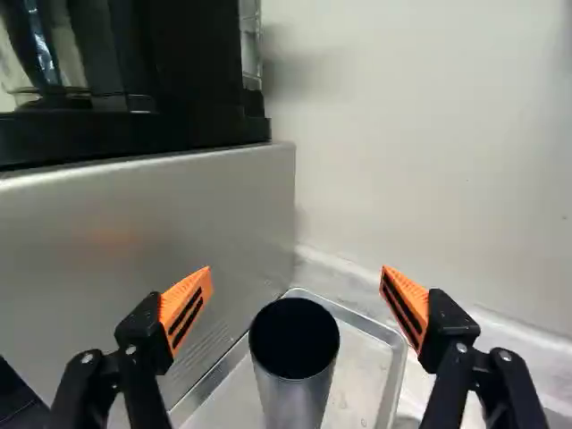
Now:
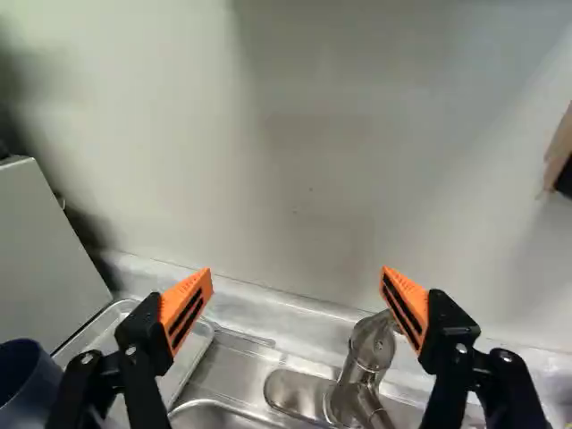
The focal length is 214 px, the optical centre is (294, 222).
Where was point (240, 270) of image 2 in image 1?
[444, 279]
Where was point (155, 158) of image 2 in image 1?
[396, 153]
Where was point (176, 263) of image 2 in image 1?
[358, 261]
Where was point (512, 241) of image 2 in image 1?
out of view
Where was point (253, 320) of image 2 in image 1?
hidden
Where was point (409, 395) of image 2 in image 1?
out of view
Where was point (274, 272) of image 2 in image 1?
[497, 287]
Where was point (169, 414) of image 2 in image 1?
[382, 420]
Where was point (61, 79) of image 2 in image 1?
[323, 80]
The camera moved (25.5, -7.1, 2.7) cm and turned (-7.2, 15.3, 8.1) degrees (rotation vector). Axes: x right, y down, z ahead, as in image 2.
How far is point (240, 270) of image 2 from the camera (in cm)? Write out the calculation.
Same point in image 1: (444, 279)
Lens distortion: small
Corrected for the turn = (444, 279) rotated by (7.2, -15.3, -8.1) degrees = (373, 231)
Shift in x = 373 − 240 = 133 px
Pixels from centre = 373 − 294 = 79 px
Depth = (focal length × move right − pixels from centre × move ahead) ÷ shift = (214 × 25.5 − 79 × 2.7) ÷ 133 = (5457 − 213.3) ÷ 133 = 5243.7 ÷ 133 = 39.4 cm
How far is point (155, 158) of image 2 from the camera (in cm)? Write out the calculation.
Same point in image 1: (396, 153)
Lens distortion: small
Corrected for the turn = (396, 153) rotated by (7.2, -15.3, -8.1) degrees = (324, 119)
Shift in x = 324 − 155 = 169 px
Pixels from centre = 324 − 294 = 30 px
Depth = (focal length × move right − pixels from centre × move ahead) ÷ shift = (214 × 25.5 − 30 × 2.7) ÷ 169 = (5457 − 81) ÷ 169 = 5376 ÷ 169 = 31.8 cm
